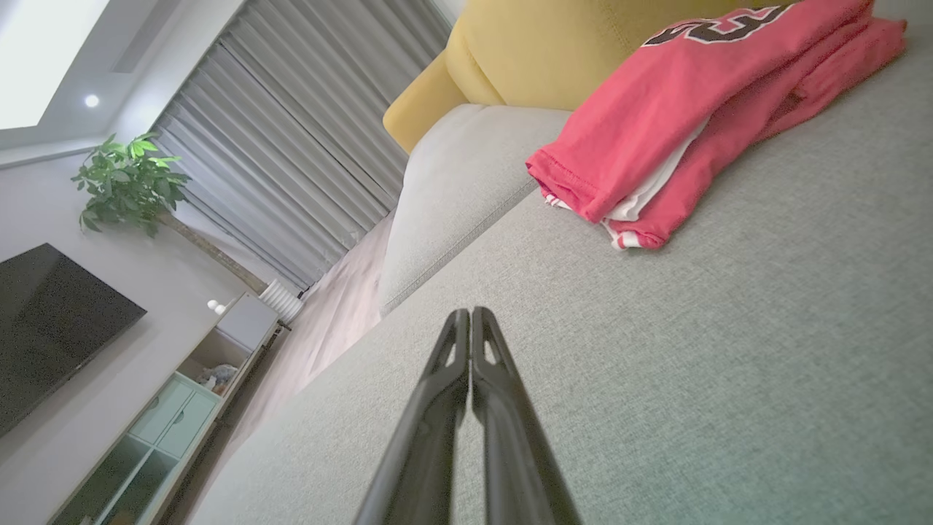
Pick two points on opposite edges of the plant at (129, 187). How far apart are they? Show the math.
True size ≈ 69.4 cm
Opposite edges: (126, 225), (135, 137)
Apparent size = √((135 - 126)² + (225 - 137)²) = 88 px
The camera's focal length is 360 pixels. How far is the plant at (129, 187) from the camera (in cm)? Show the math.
Distance = focal length · true size / apparent size = 360 · 69.4 / 88 = 283.9 cm
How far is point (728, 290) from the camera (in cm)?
17.3
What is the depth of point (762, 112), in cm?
21.0
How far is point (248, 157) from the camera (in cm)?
340.6
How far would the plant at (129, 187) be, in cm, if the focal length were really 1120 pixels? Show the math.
Distance = focal length · true size / apparent size = 1120 · 69.4 / 88 = 883.3 cm
